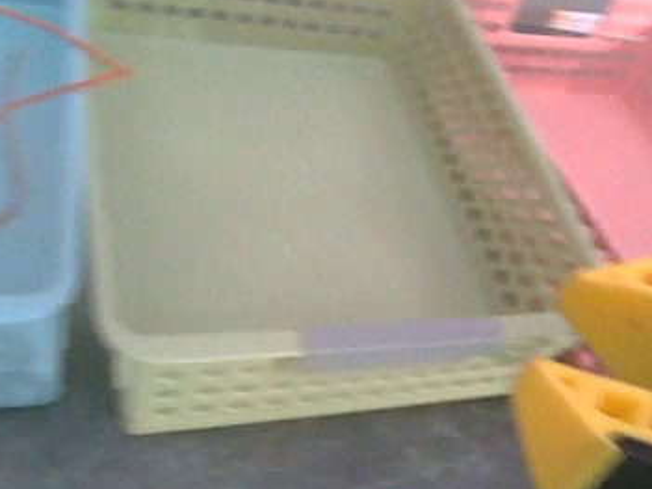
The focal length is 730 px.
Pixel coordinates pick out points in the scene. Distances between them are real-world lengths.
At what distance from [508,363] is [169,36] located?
0.971ft

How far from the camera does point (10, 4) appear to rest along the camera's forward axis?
0.454m

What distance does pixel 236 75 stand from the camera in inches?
18.44

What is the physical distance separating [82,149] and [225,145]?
14.7 cm

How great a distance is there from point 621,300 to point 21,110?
1.050 ft

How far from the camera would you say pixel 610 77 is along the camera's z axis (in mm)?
565

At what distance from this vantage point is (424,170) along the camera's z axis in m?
0.453

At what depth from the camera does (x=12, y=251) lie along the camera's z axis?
0.344m

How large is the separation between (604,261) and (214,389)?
18.5 cm

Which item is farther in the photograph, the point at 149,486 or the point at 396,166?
the point at 396,166

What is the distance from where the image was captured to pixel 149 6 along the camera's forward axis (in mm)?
458

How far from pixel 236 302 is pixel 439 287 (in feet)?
0.363

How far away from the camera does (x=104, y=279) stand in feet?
0.822

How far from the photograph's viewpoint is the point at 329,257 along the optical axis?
0.389m

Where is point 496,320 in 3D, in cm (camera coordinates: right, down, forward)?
(6.7, 3.0, 27.9)

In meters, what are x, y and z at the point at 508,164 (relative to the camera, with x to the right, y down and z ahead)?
(0.096, -0.042, 0.382)

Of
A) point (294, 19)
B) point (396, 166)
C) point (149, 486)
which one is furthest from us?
point (294, 19)

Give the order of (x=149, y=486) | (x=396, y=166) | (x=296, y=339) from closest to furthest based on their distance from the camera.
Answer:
(x=296, y=339)
(x=149, y=486)
(x=396, y=166)

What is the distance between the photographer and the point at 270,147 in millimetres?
434

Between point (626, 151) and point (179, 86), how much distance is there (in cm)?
32.2

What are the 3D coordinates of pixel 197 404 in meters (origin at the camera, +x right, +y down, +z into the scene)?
(-0.050, 0.063, 0.288)

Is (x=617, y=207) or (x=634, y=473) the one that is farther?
(x=617, y=207)

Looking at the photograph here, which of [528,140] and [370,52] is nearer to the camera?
[528,140]
